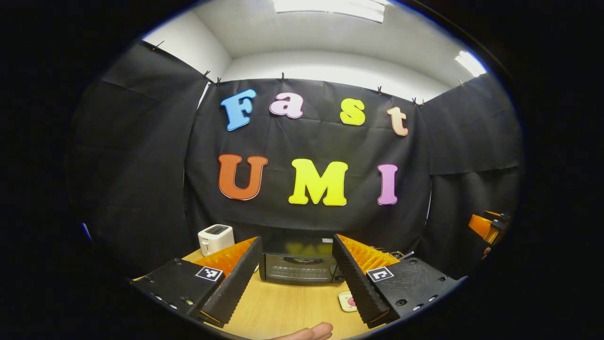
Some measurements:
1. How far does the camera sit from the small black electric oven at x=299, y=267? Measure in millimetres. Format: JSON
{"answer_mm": 438}
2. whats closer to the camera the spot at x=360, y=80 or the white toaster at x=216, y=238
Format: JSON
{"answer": "white toaster at x=216, y=238"}
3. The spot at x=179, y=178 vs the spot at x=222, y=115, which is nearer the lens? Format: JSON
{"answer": "spot at x=179, y=178"}
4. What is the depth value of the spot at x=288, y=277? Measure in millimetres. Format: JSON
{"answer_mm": 441}
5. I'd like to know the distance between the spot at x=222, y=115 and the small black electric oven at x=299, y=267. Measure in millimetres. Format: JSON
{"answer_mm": 1096}
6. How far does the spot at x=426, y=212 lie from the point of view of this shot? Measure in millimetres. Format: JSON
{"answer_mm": 789}
